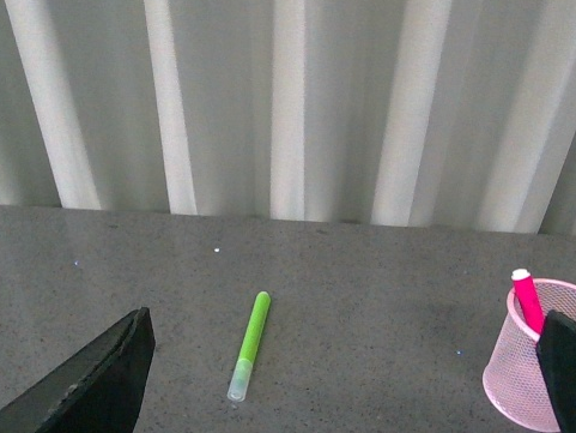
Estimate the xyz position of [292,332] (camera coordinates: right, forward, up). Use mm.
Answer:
(5, 486, -119)

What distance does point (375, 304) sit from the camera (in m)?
0.528

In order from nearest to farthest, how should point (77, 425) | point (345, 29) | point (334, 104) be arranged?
1. point (77, 425)
2. point (345, 29)
3. point (334, 104)

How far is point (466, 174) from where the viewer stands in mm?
679

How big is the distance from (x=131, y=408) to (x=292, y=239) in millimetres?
547

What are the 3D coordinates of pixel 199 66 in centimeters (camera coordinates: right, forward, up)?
(-10.6, 57.8, 17.9)

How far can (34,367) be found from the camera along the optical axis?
1.444 ft

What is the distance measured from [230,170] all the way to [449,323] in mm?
359

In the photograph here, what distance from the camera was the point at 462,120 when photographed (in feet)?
2.040

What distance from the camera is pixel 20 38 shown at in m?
0.562

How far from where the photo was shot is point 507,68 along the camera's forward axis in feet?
1.951

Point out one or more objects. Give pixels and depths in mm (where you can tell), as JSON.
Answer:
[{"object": "cup", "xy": [531, 366]}, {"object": "pink pen", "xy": [527, 299], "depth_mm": 357}]

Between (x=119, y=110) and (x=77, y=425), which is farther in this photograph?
(x=119, y=110)

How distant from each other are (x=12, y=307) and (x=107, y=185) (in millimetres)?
231

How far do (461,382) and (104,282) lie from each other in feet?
1.301

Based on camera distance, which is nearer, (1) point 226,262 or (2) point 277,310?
(2) point 277,310

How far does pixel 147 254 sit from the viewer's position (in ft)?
1.961

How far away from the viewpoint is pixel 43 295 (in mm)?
527
